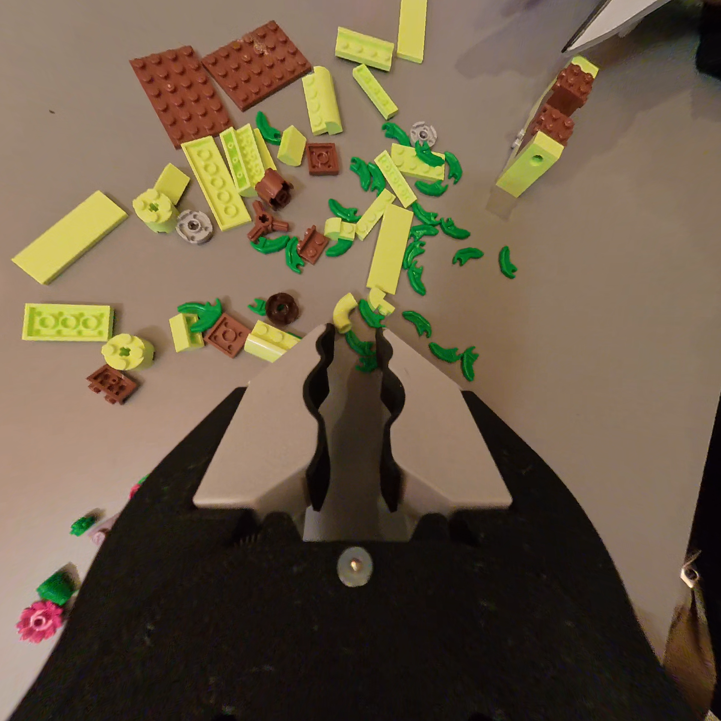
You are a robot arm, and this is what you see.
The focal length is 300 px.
> Given pixel <387, 149> and pixel <551, 12>, return the one farther from the camera.
pixel <551, 12>
> Depth to pixel <579, 361>, please. Report lengths in centimetres. Digits only.
18.1
> Where along the depth axis is pixel <364, 81>, counting from the camera in centimetres? Digits only.
17.0
> In this image, which is closer: pixel <257, 123> or pixel <572, 136>?
pixel <257, 123>
> How much distance separates the camera from pixel <110, 429> in centimetres? Digits only.
13.5
